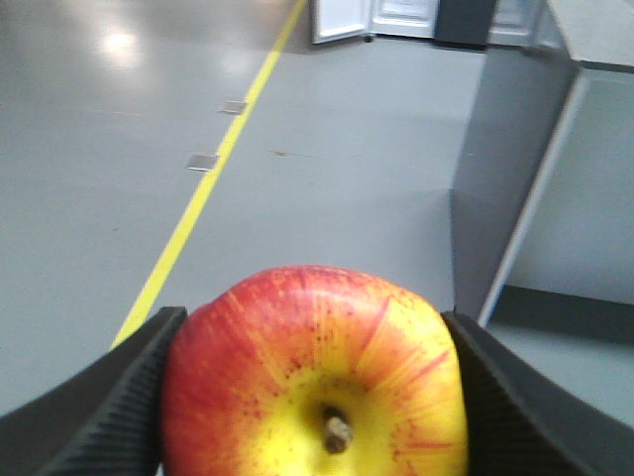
Input: Estimate depth: the glossy red-yellow apple at pixel [314, 383]. Report lengths in feet. Leave out the unit.
Output: 0.3
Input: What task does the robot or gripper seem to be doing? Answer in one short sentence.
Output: It seems to be holding or picking up a piece of fruit.
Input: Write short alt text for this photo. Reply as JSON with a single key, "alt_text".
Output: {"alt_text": "A shiny red and yellow apple close to the camera, above a grey floor with a yellow line"}
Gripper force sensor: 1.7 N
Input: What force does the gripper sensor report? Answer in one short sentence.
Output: The gripper force sensor reads 1.7 N.
Input: What distance is there between point [85, 121] and the glossy red-yellow apple at pixel [314, 383], in feet? Leave out the unit.
Output: 8.1
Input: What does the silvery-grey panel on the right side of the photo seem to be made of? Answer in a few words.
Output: Metal, by the look of it
